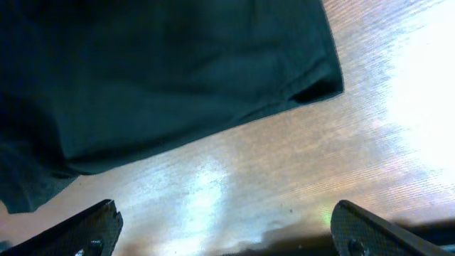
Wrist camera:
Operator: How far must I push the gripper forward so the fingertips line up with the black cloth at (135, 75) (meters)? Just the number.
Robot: 0.160
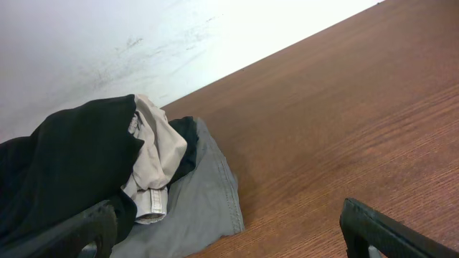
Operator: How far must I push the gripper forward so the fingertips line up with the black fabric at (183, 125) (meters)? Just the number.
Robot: 0.270
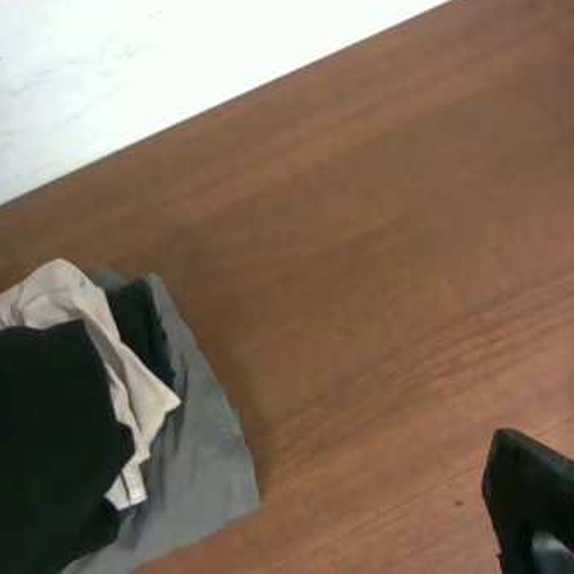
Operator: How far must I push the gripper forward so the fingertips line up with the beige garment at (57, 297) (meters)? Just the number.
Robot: 0.294
